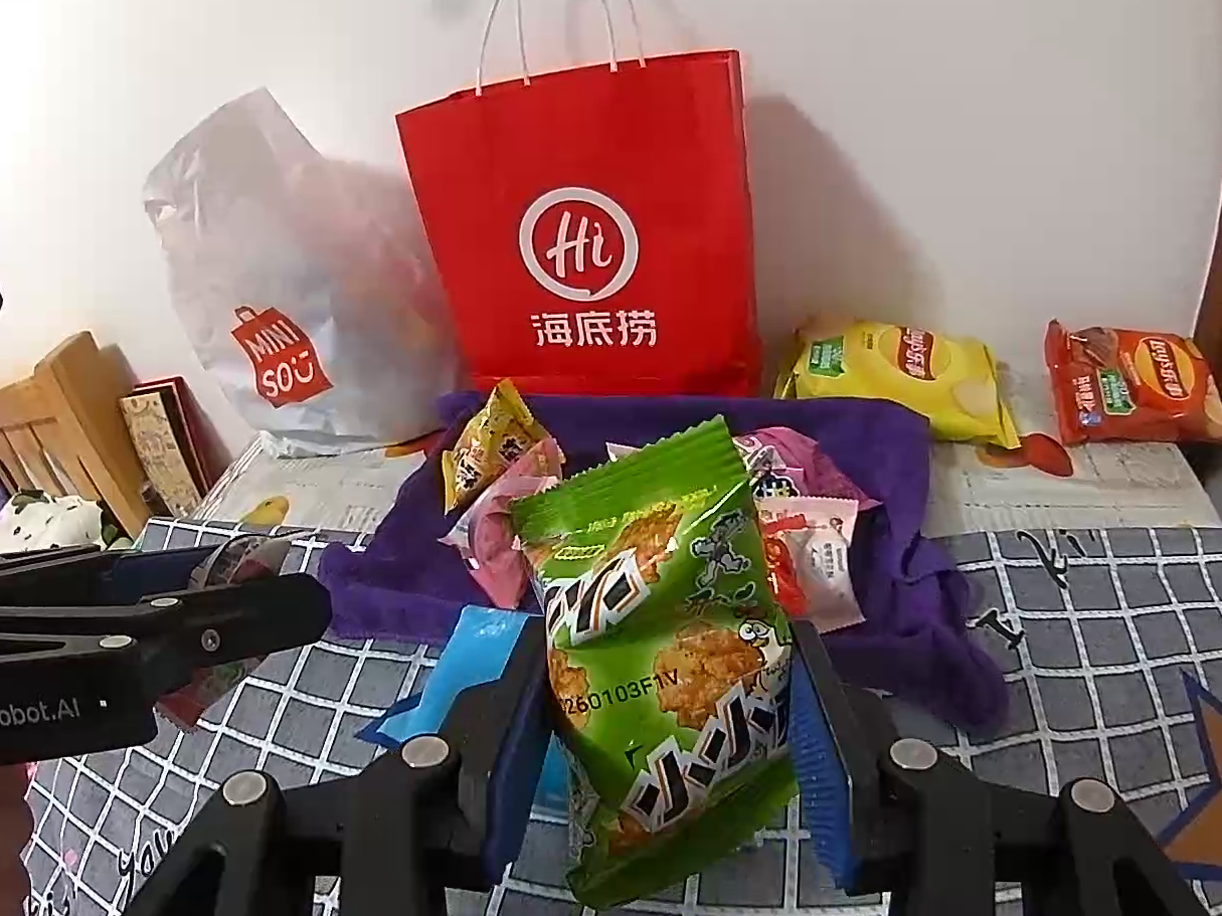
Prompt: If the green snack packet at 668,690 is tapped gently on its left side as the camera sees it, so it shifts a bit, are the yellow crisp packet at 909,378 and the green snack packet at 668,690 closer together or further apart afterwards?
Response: Closer together

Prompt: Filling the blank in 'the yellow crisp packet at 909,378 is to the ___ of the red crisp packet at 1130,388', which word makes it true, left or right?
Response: Left

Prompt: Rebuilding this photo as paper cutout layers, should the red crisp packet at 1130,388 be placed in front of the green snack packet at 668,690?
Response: No

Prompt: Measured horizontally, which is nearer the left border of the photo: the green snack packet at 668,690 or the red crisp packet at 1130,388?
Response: The green snack packet

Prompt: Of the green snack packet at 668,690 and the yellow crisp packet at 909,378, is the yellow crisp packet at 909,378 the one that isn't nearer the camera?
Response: Yes

